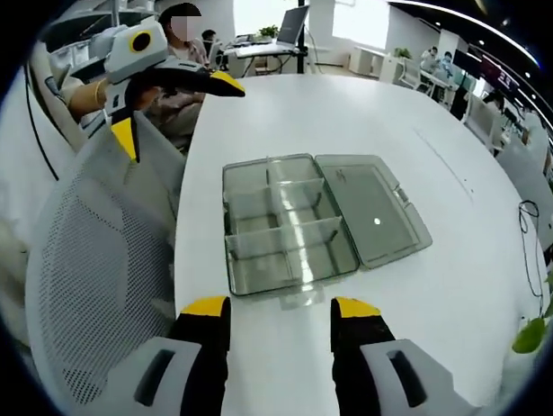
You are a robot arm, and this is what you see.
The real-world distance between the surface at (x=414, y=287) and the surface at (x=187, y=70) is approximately 37 cm.
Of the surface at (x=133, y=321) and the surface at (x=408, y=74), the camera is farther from the surface at (x=408, y=74).
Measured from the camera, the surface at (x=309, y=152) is 31 cm away.
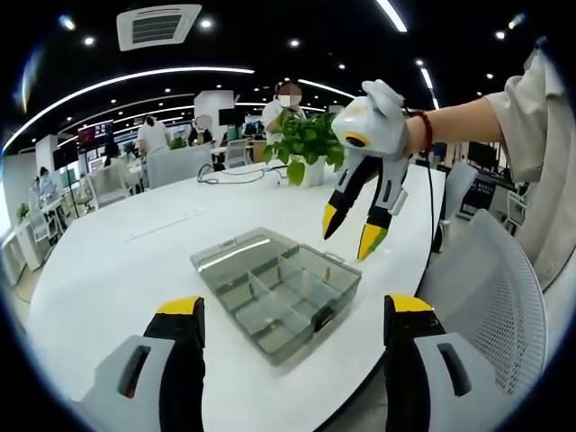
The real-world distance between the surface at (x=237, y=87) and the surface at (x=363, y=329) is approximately 633 cm.
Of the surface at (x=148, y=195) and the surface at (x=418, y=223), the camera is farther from the surface at (x=148, y=195).
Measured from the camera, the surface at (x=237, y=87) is 471 cm away.
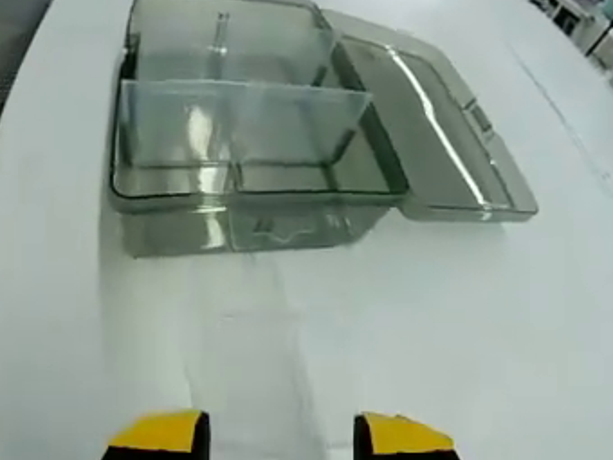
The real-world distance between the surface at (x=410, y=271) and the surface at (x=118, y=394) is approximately 15 cm.
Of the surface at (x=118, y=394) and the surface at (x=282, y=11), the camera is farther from the surface at (x=282, y=11).
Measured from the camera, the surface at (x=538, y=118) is 36 cm away.
